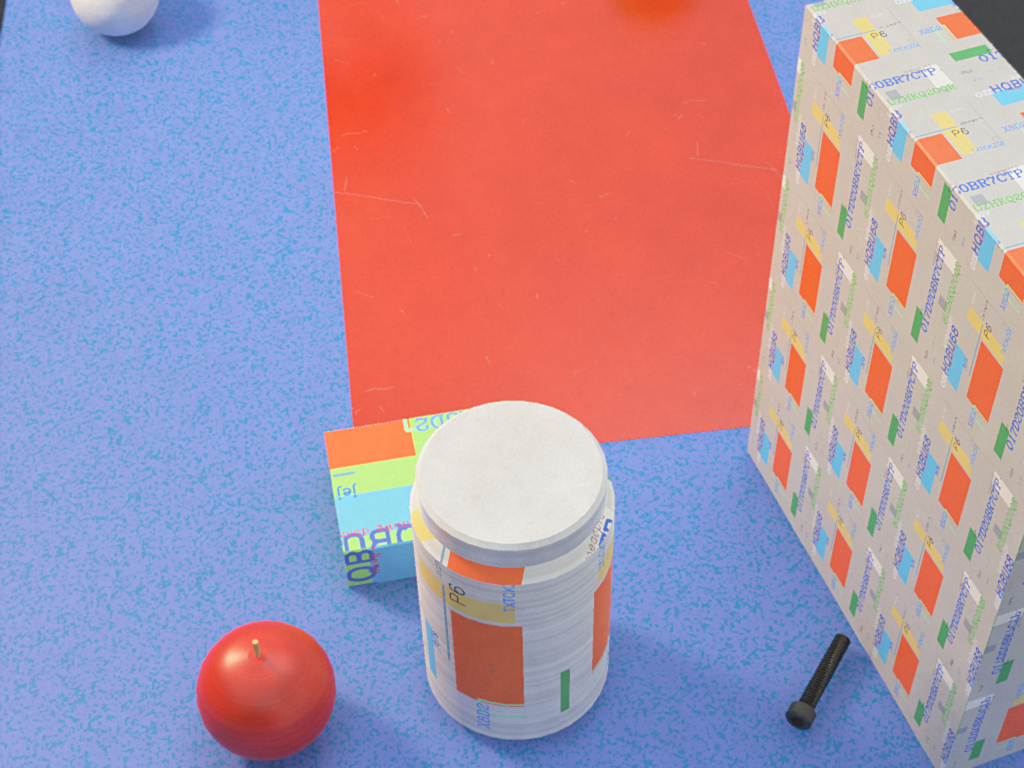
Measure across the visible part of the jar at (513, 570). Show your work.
Real size ~ 8.0 cm
Edge pixels: (416, 570), (611, 570)
Apparent size = 611 - 416 = 195 px
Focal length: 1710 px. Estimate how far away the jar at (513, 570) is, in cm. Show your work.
Depth = focal length * real size / apparent size = 1710 * 8.0 / 195 = 70.2 cm
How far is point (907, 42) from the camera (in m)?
0.65
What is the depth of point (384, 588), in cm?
81.6
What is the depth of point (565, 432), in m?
0.69
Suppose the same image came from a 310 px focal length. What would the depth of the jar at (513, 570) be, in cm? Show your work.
Depth = focal length * real size / apparent size = 310 * 8.0 / 195 = 12.7 cm
